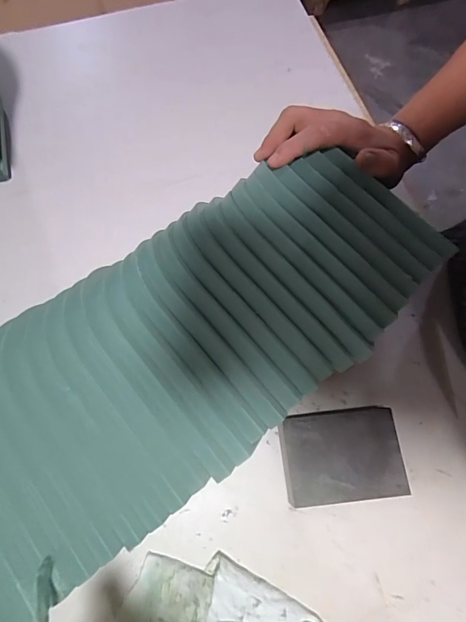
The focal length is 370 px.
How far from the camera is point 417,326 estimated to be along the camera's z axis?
0.40 m

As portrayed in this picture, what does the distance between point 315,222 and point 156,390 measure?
0.571ft

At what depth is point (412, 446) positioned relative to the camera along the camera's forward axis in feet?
1.24

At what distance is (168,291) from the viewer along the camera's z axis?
260 millimetres

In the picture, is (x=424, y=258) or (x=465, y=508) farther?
(x=465, y=508)

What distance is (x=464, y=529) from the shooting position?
0.37m

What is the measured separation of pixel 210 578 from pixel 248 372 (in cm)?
18.8

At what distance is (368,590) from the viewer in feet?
1.14

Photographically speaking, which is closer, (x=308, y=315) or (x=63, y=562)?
(x=63, y=562)

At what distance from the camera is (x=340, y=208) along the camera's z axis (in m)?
0.30

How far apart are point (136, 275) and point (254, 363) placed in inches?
4.15

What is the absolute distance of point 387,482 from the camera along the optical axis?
0.34m

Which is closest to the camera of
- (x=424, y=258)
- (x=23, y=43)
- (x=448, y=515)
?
(x=424, y=258)

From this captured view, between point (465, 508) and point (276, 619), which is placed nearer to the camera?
point (276, 619)

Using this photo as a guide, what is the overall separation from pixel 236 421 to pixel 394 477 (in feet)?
0.58

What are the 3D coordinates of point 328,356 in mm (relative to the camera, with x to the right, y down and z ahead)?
(63, 28, 262)

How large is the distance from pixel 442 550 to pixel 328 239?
0.29 meters

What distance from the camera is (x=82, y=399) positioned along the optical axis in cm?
23.1

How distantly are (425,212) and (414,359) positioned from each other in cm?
153.7

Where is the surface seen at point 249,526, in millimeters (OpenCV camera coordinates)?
(11, 181, 345)

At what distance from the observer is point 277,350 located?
261mm

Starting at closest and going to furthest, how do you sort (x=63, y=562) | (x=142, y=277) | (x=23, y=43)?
(x=63, y=562), (x=142, y=277), (x=23, y=43)

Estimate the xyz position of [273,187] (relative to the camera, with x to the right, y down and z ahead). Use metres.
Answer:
(0.033, -0.105, 0.302)
